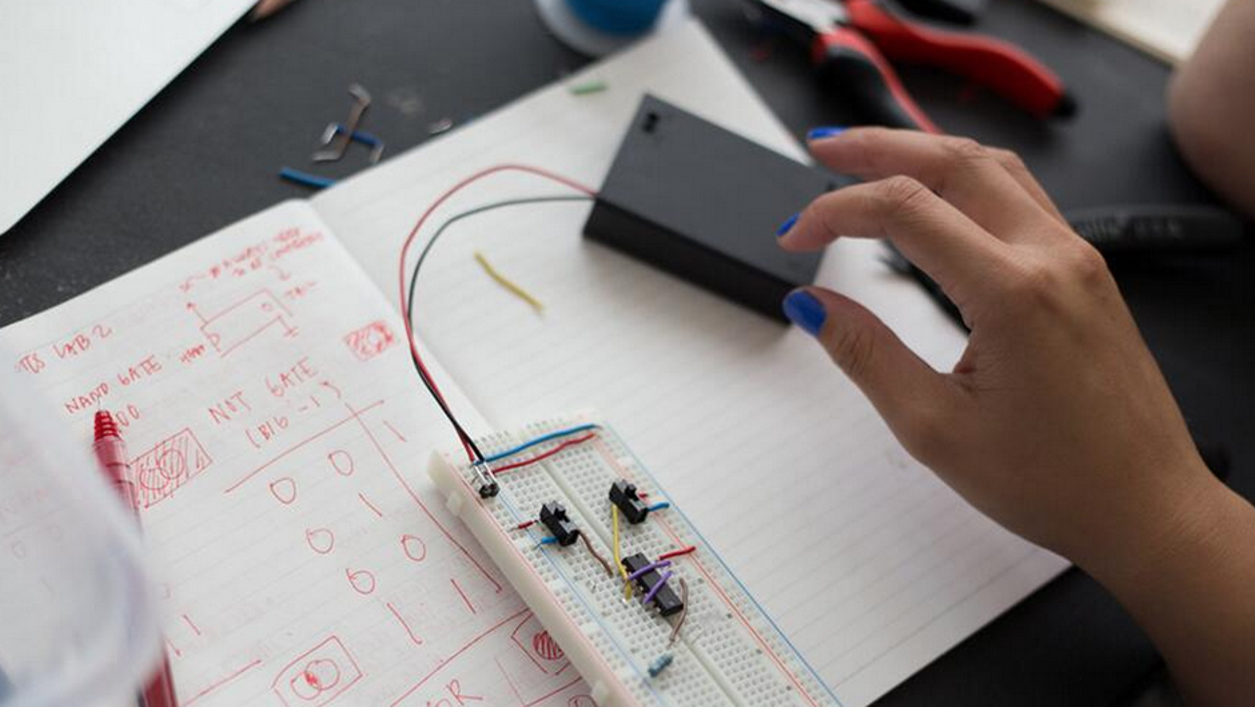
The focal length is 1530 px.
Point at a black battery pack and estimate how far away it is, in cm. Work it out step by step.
Pixel: (706, 207)
Edge pixels: (616, 157), (816, 266)
Size in the image = sqrt((816 - 616)**2 + (266 - 157)**2) = 228 px
Physical size ~ 6.3 cm
Depth = focal length * physical size / size in the image = 1530 * 6.3 / 228 = 42.3 cm
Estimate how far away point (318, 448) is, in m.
0.368
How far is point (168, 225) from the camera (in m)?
0.396
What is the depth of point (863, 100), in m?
0.468
